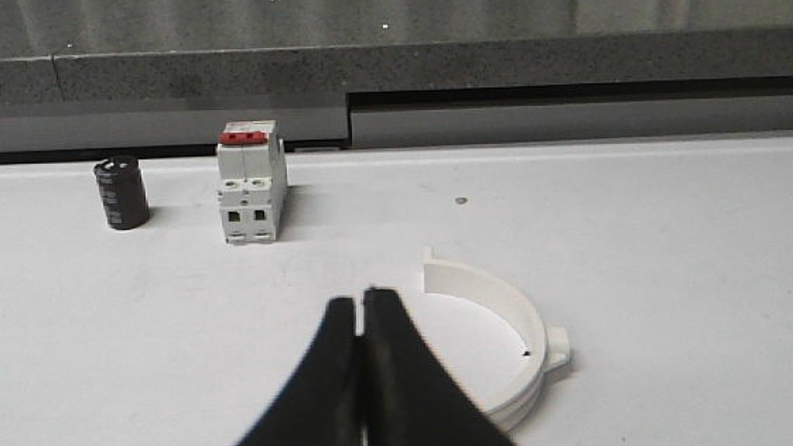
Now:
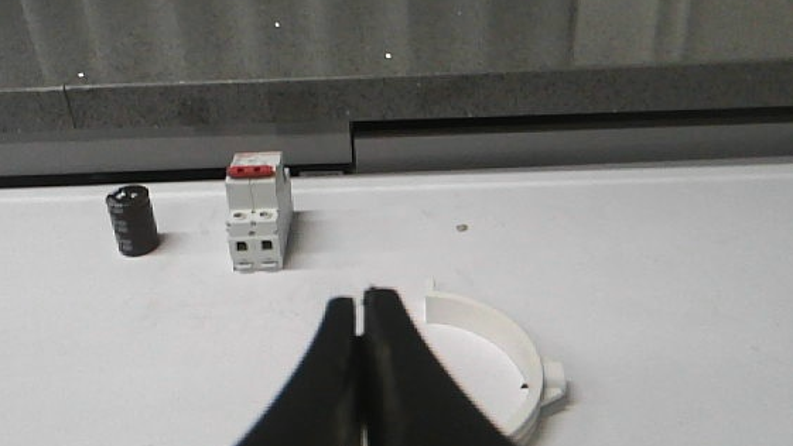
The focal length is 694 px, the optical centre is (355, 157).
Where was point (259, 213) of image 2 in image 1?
[252, 182]
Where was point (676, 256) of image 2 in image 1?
[682, 225]
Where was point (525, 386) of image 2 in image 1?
[527, 353]
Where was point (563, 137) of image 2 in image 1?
[565, 110]
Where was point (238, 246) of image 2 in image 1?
[230, 216]
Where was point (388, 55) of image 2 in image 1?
[384, 26]
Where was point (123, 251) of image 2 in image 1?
[112, 224]
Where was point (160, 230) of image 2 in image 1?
[151, 204]
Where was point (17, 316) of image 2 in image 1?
[1, 288]
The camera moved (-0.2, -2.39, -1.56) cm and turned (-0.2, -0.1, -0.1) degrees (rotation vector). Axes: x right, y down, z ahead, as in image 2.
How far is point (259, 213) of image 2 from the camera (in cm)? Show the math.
Match in image 1: (252, 182)
Lens distortion: small
Corrected for the turn = (252, 182) rotated by (0.2, 0.1, 0.1) degrees = (253, 179)
Shift in y = 179 - 213 = -34 px
Pixels from centre = 179 - 157 = 22 px
Depth = (focal length * move down - pixels from centre * move ahead) / shift = (694 * (-2.39) - 22 * (-1.56)) / (-34) = (-1658.66 - (-34.32)) / (-34) = -1624.34 / (-34) = 47.8 cm
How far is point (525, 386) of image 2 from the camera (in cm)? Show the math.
Match in image 1: (527, 353)
Lens distortion: small
Corrected for the turn = (527, 353) rotated by (0.2, 0.1, 0.1) degrees = (528, 351)
Shift in y = 351 - 386 = -35 px
Pixels from centre = 351 - 157 = 194 px
Depth = (focal length * move down - pixels from centre * move ahead) / shift = (694 * (-2.39) - 194 * (-1.56)) / (-35) = (-1658.66 - (-302.64)) / (-35) = -1356.02 / (-35) = 38.7 cm
